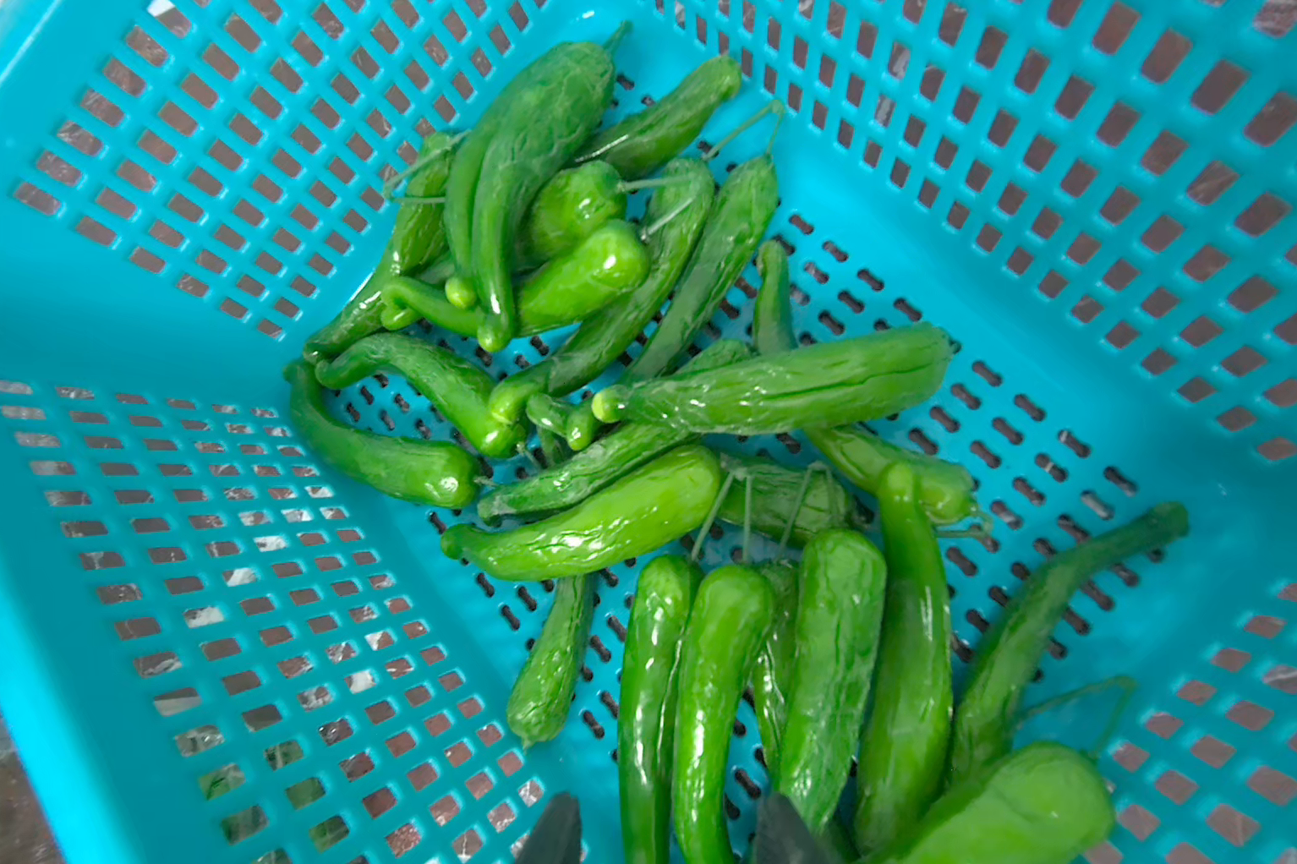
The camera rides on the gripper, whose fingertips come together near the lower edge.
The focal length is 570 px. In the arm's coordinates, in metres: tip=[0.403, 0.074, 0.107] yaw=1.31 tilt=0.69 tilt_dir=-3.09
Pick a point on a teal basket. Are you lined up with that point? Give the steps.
Teal basket: pixel (131, 526)
Going straight down, the gripper lands at: (724, 746)
Error right in the picture ≈ -0.165 m
Error up in the picture ≈ 0.054 m
Picture right, in the arm's axes = (cos(yaw), sin(yaw)) = (cos(1.31), sin(1.31)) = (0.258, 0.966)
Picture up, in the arm's axes = (-sin(yaw), cos(yaw)) = (-0.966, 0.258)
Move = error right × picture right + error up × picture up = -0.165 × (0.258, 0.966) + 0.054 × (-0.966, 0.258) = (-0.095, -0.145) m
Target = tip + move = (0.403, 0.074) + (-0.095, -0.145) = (0.308, -0.071) m
Length of the move = √((-0.095)² + (-0.145)²) = 0.173 m
Lined up (within 0.02 m)? 0.173 ≥ 0.02, so no
